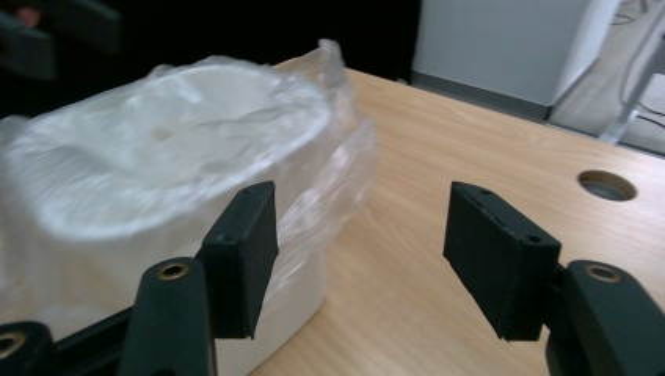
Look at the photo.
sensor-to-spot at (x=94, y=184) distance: 124 mm
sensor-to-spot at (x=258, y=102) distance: 201 mm
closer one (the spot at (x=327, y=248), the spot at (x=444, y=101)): the spot at (x=327, y=248)
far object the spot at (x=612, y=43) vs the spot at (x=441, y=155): the spot at (x=612, y=43)
